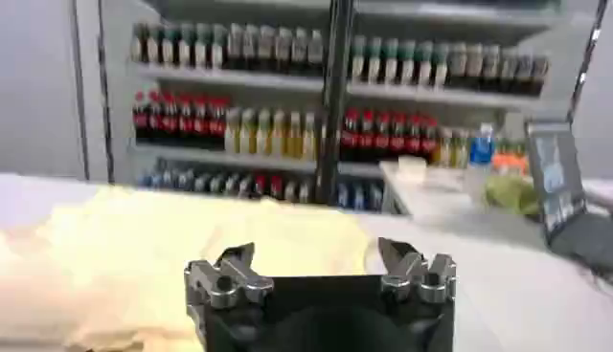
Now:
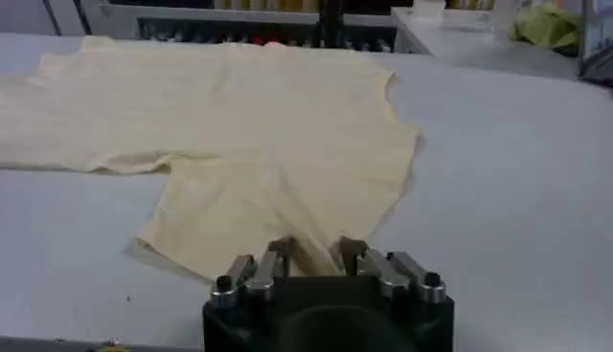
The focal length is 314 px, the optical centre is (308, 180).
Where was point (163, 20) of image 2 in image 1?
[179, 161]
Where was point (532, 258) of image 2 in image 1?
out of view
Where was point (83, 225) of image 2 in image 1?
out of view
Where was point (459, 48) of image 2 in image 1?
[437, 210]
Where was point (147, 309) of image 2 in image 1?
out of view
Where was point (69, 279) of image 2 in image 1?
out of view
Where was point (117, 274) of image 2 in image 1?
out of view
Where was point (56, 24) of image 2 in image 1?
[86, 155]
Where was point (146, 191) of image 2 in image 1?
out of view
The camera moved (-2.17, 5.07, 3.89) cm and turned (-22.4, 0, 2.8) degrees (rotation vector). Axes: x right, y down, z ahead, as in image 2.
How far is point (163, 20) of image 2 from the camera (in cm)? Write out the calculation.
Match in image 1: (179, 161)
Lens distortion: small
Without the rotation = (179, 161) rotated by (22.4, 0, -2.8) degrees = (161, 35)
Disparity in y = 35 − 20 = 15 px
Pixels from centre = 35 − 180 = -145 px
Depth = (focal length × move down − pixels from centre × move ahead) ÷ disparity = (314 × 5.07 − (-145) × 3.89) ÷ 15 = (1591.98 − (-564.05)) ÷ 15 = 2156.03 ÷ 15 = 143.7 cm
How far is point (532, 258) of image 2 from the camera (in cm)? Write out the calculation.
Match in image 1: out of view, so can't triangulate
Depth ≈ 23.1 cm
